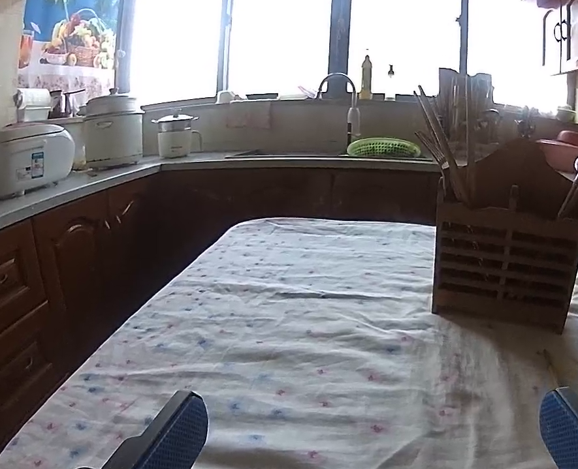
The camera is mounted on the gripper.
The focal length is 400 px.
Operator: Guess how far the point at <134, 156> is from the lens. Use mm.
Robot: 1777 mm
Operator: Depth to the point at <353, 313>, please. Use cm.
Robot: 41.8 cm
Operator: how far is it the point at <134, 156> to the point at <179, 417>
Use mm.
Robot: 1871 mm
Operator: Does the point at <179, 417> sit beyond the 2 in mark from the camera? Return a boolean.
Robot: true
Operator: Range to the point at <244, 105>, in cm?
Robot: 210.8 cm
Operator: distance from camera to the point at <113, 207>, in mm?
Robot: 1419 mm
